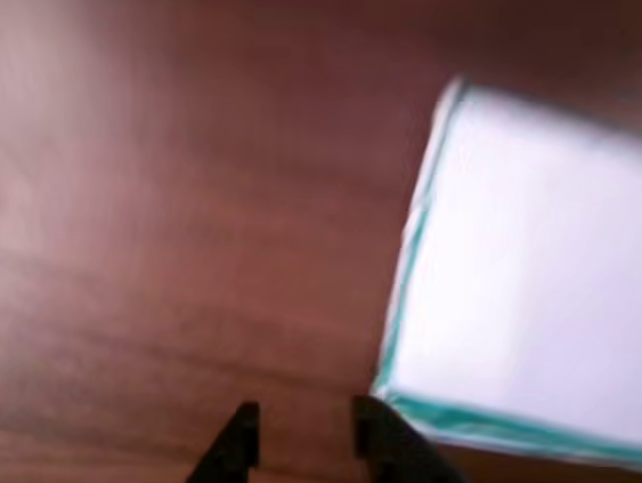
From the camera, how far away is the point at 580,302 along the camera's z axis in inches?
8.19

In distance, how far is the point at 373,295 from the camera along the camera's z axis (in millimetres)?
197

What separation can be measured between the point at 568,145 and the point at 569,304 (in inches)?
3.35

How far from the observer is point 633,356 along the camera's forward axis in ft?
0.686

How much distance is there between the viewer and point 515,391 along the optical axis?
201mm

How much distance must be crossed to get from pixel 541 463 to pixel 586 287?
93mm

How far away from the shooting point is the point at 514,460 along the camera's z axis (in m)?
0.199

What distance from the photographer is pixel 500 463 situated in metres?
0.199

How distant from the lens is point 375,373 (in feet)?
0.639

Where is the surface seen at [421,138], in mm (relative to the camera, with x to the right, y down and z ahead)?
(52, -53, 204)

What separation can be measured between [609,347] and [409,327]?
109 mm

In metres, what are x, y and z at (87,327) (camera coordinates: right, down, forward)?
(-0.106, 0.039, 0.181)

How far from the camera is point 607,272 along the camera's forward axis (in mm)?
211

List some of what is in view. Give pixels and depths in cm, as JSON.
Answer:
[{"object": "sheet", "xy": [544, 287], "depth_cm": 20.7}]

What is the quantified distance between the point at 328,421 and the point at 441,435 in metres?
0.056
